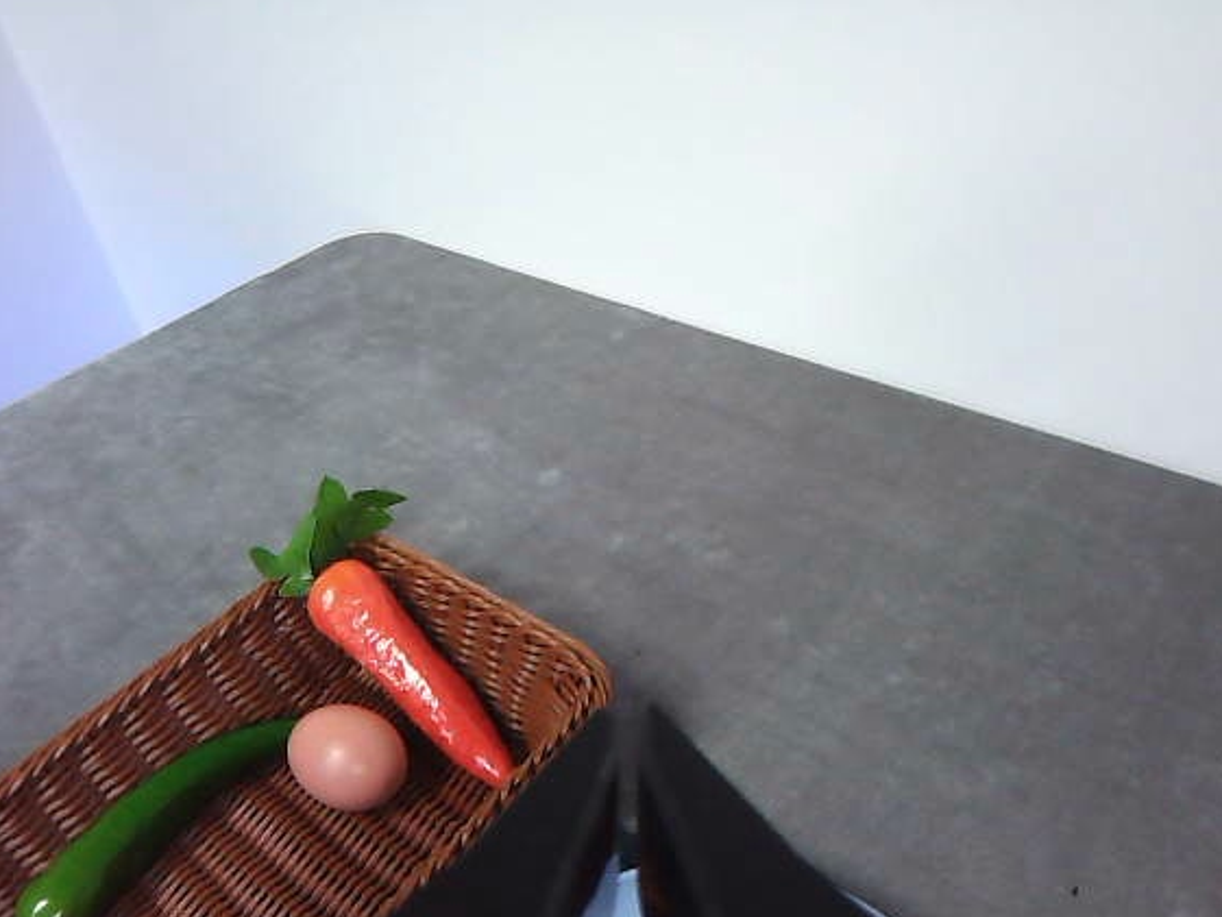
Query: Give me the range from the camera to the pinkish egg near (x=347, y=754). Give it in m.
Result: around 0.433 meters
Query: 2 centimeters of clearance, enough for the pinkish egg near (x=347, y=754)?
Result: no
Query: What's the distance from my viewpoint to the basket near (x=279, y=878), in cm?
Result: around 42.8 centimeters
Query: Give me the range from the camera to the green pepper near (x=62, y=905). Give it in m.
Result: around 0.391 meters
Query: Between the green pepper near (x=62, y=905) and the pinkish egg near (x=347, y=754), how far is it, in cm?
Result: around 12.0 centimeters
